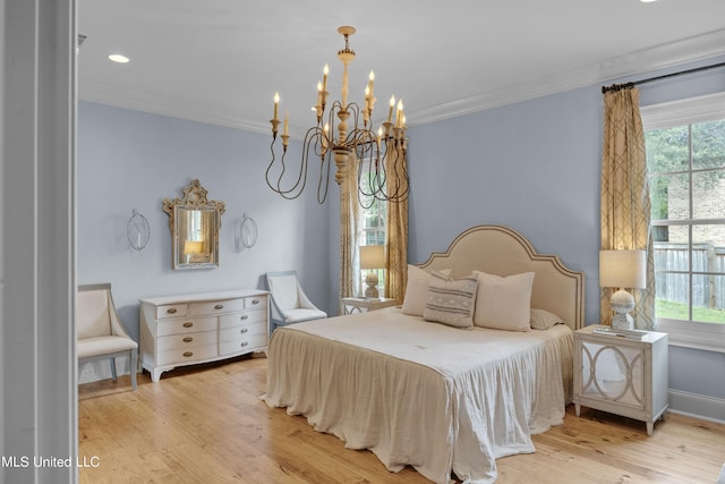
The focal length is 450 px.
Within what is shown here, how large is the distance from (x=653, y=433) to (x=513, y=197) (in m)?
2.15

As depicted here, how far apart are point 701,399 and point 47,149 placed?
412 centimetres

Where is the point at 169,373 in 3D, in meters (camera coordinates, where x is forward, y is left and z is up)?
(4.47, 1.91, -1.30)

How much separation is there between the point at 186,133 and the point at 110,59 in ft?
4.52

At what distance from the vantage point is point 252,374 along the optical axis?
444cm

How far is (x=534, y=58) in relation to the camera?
11.5ft

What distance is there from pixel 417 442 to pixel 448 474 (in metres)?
0.24

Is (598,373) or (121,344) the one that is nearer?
(598,373)

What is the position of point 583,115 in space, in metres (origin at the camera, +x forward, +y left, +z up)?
(3.79, -1.86, 1.06)

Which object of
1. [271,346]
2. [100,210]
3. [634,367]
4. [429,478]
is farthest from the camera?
[100,210]

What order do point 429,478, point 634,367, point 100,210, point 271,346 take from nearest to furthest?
point 429,478 < point 634,367 < point 271,346 < point 100,210

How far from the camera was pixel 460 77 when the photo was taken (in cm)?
394

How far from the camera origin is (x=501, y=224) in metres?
4.33

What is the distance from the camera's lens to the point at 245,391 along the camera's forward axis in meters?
3.93

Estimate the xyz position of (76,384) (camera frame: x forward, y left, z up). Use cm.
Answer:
(46, 29, -15)

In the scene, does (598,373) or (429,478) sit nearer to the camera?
(429,478)

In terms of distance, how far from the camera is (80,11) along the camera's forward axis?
8.96ft

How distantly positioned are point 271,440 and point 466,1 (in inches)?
118

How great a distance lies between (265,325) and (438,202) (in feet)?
7.73

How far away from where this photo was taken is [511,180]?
4.26m

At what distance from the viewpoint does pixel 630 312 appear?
3.46 meters

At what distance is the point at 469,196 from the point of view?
4574 millimetres

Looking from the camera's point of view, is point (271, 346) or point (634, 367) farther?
point (271, 346)
